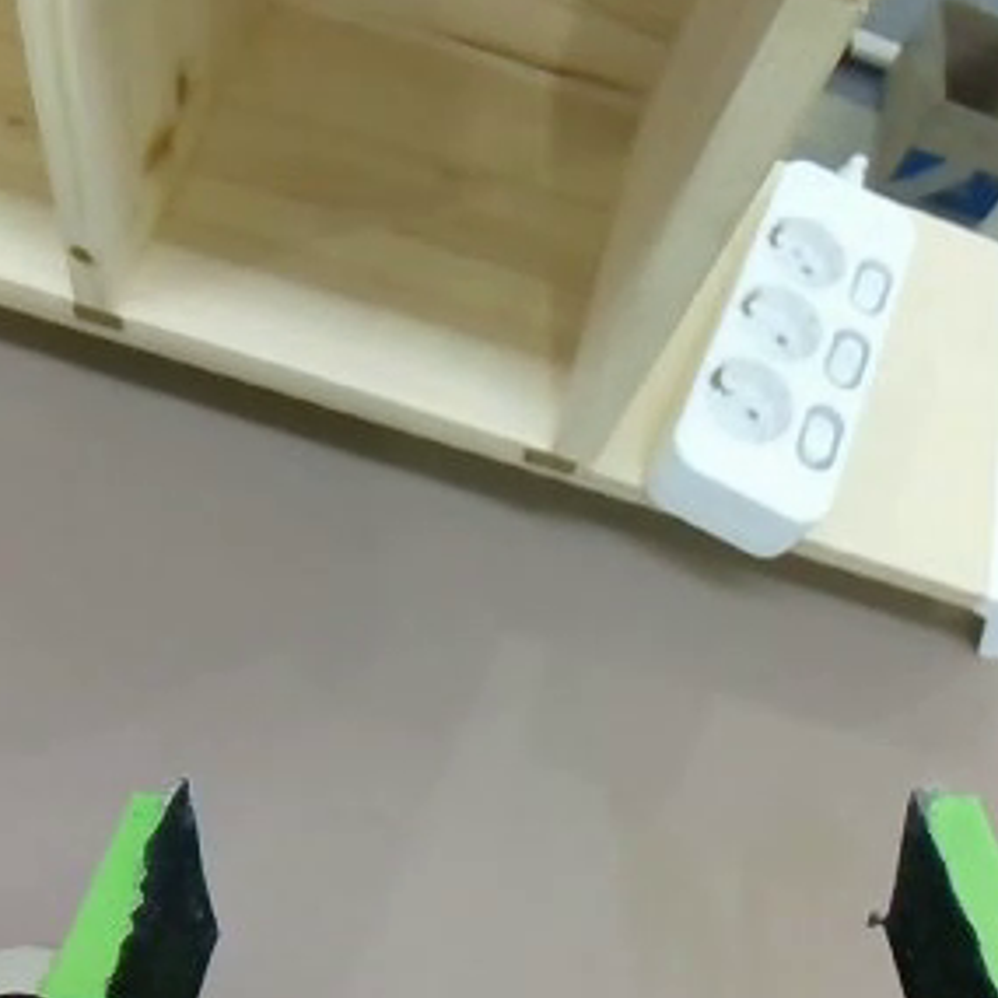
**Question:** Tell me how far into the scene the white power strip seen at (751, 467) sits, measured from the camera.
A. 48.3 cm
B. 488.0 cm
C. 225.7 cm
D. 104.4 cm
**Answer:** A.

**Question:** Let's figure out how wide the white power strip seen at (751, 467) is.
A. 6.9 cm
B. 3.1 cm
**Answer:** A.

